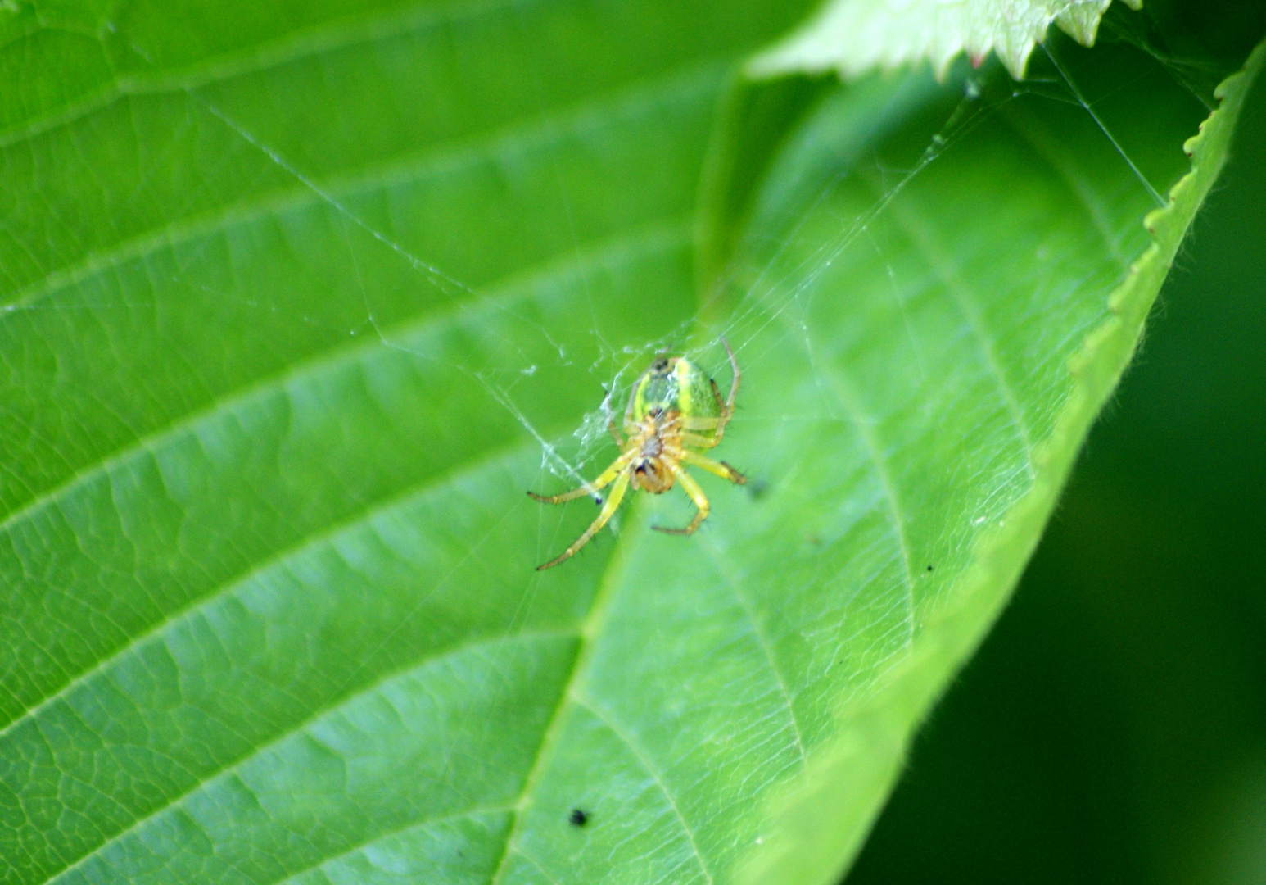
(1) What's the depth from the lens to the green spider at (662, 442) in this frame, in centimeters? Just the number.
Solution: 5.7
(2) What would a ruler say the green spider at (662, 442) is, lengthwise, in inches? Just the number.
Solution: 0.6
